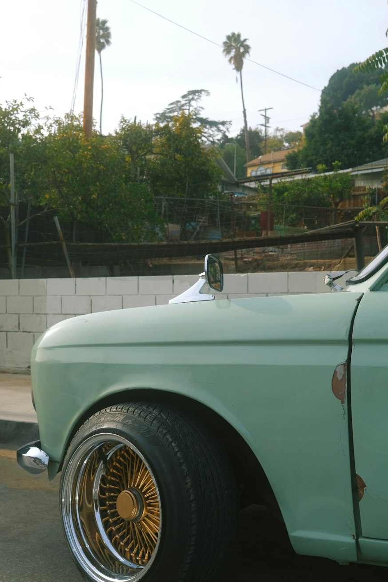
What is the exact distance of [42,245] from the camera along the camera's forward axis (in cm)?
1054

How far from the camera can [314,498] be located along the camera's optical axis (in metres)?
2.12

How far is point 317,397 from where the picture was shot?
6.94 feet

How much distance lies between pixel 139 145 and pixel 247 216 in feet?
40.6

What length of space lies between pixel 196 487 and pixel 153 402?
0.40 m

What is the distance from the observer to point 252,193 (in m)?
51.6

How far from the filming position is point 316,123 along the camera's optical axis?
55801 millimetres

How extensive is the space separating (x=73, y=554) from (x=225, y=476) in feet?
2.34

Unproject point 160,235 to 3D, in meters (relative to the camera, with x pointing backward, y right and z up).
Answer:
(-14.24, -0.73, 1.22)

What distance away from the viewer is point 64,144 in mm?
14682

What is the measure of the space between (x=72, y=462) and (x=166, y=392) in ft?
1.59

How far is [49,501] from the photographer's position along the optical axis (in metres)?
3.93

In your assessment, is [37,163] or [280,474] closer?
[280,474]

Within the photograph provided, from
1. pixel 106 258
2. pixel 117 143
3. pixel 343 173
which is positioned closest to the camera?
pixel 106 258

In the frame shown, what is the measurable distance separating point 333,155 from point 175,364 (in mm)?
53225

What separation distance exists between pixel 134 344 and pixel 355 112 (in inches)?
2220

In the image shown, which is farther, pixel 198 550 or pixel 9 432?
pixel 9 432

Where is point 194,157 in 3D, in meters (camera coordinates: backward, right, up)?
(-27.61, 0.03, 5.62)

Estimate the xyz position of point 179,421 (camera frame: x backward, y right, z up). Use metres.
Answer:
(-2.39, -0.05, -0.48)

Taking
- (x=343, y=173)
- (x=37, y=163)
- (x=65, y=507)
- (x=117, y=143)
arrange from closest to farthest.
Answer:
(x=65, y=507)
(x=37, y=163)
(x=117, y=143)
(x=343, y=173)

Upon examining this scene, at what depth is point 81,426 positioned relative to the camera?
2.66 m

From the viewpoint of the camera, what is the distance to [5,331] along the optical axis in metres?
9.42

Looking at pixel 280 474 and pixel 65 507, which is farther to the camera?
pixel 65 507
